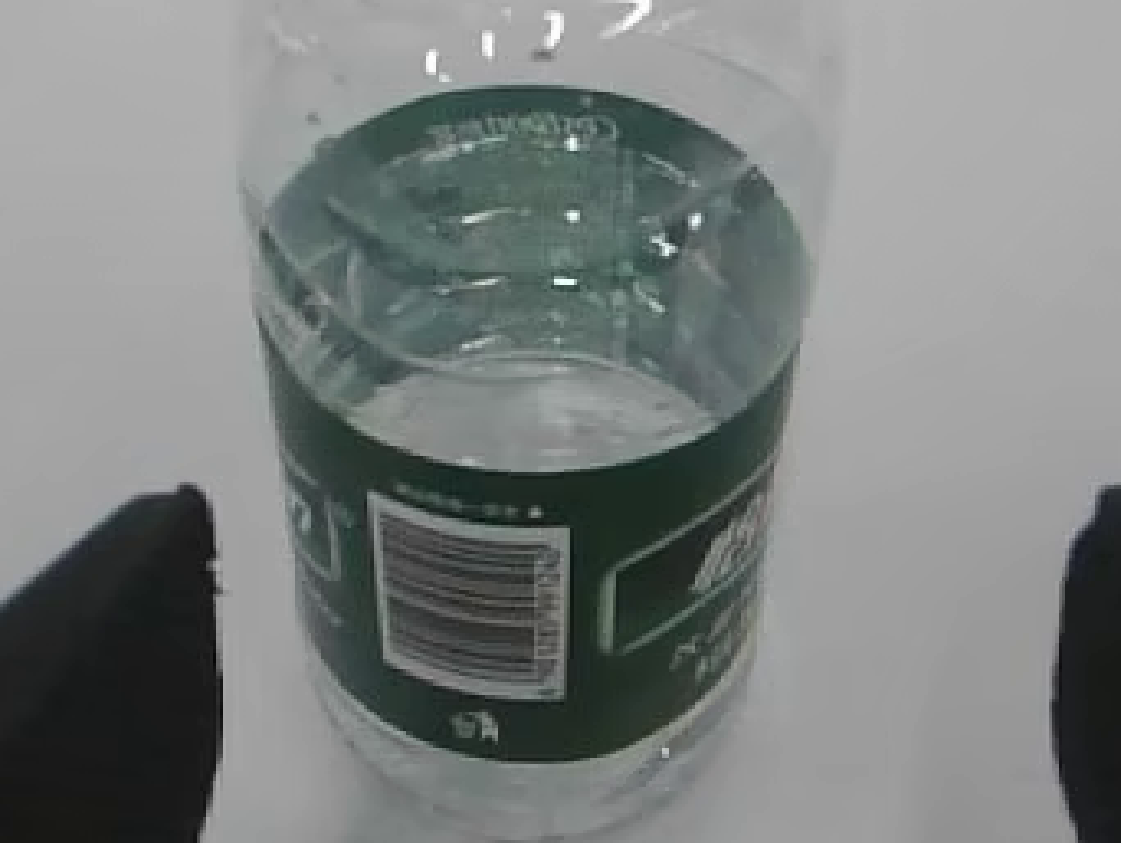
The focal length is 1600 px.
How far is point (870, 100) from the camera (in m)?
0.321
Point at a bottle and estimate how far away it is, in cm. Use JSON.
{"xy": [545, 11], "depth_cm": 33.8}
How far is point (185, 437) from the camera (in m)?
0.248
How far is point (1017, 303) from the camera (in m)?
0.279
